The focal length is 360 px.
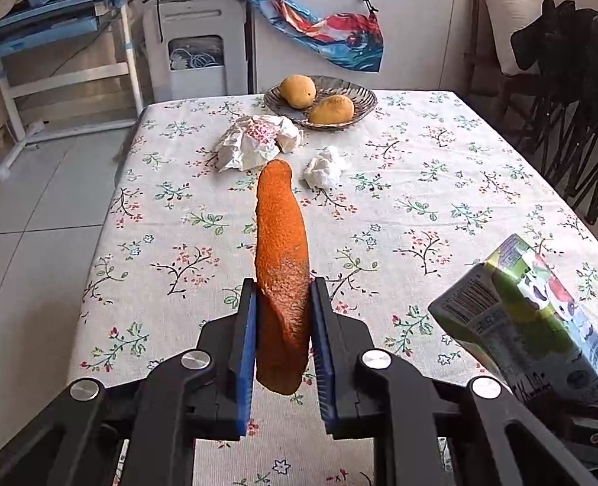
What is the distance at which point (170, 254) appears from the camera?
0.289m

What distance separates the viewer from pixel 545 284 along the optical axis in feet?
0.431

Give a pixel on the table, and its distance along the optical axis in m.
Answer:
(429, 180), 0.373 m

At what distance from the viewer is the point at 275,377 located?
4.27 inches

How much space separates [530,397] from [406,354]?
0.359ft

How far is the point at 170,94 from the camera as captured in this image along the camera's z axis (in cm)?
120.2

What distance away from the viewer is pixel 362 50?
116.6 cm

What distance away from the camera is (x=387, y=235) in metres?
0.315

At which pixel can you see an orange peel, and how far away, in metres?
(281, 251), 0.121 metres

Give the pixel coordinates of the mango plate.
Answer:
(340, 95)

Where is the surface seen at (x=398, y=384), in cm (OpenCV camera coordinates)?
(2.1, 3.0, 7.2)

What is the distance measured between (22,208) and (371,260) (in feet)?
3.807

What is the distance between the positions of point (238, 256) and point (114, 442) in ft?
0.755

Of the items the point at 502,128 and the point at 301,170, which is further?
the point at 502,128

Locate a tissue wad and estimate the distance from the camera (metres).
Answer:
(326, 169), 0.354 metres

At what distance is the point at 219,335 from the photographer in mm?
95

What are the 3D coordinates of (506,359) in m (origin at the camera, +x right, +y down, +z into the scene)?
(0.092, 0.054, 0.139)

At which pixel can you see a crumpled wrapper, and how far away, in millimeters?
(258,142), 367 millimeters

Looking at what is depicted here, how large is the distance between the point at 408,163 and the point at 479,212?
10.3 cm

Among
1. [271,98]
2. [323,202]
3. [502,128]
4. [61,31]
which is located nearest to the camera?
[323,202]

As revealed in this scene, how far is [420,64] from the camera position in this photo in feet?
4.321

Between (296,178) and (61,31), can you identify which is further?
(61,31)
